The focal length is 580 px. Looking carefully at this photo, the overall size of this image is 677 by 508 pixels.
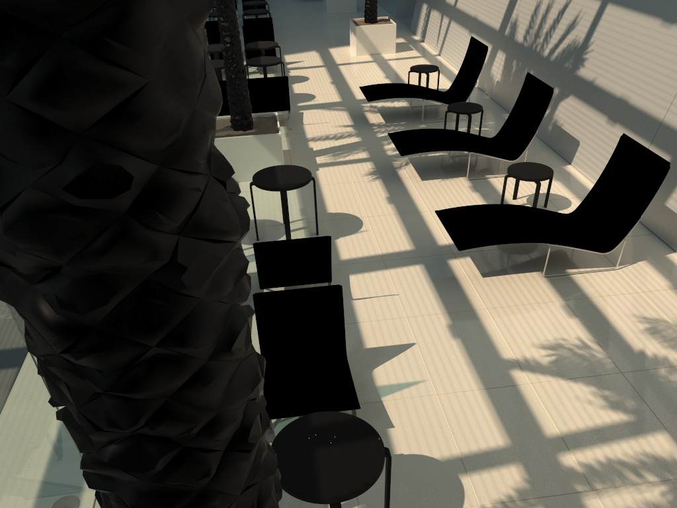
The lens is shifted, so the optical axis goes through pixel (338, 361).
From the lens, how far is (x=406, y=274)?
6.33m

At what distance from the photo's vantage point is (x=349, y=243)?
6908 mm

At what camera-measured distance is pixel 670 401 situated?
15.4 feet

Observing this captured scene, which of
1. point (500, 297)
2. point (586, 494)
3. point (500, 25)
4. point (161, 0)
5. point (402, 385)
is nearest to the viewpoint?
point (161, 0)

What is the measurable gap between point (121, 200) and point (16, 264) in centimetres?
12

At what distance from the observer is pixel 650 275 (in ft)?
20.2

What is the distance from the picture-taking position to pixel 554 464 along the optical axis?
13.9 feet

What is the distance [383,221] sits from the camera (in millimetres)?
7331

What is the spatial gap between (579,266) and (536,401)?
7.68 ft

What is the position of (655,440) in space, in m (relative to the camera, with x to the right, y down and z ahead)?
(2.41, 0.60, 4.38)

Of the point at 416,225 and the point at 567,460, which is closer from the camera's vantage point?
the point at 567,460

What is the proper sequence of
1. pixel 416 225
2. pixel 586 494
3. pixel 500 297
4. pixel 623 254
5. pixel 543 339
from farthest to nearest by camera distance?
pixel 416 225
pixel 623 254
pixel 500 297
pixel 543 339
pixel 586 494

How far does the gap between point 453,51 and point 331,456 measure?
502 inches

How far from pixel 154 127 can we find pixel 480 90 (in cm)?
1278

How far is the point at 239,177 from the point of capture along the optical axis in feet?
27.6

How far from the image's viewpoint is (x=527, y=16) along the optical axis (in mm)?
10049

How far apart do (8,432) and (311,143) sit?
7.81m

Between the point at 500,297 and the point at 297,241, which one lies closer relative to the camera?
the point at 297,241

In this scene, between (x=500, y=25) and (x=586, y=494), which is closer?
(x=586, y=494)

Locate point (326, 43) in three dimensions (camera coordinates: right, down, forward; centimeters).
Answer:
(-33, -851, 1547)

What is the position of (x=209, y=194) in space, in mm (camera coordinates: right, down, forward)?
(-116, -150, 520)

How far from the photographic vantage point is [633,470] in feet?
13.7

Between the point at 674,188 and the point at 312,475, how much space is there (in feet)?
19.1
